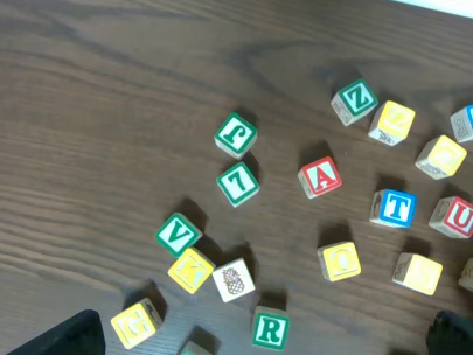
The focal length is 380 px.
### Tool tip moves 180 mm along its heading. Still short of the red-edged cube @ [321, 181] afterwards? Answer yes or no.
yes

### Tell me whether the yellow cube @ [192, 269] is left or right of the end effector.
left

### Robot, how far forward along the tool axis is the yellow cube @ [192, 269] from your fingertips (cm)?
20.5 cm

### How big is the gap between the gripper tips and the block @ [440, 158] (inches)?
12.7 in

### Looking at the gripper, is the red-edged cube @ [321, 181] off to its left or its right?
right

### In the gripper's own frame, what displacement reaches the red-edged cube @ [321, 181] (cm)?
right: 5.5 cm, then down: 6.8 cm, then forward: 25.3 cm

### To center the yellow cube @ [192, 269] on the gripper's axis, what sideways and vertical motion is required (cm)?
left: 6.3 cm, then down: 13.2 cm

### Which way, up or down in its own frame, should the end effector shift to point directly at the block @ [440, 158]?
down

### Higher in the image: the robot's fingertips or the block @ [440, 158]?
the block @ [440, 158]

